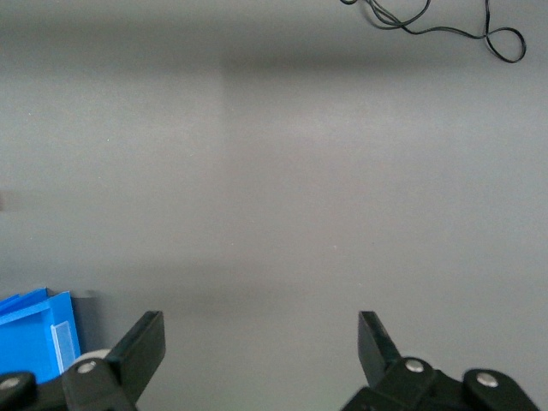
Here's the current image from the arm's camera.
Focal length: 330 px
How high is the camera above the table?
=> 24.0 in
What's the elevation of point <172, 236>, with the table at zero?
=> 0.0 in
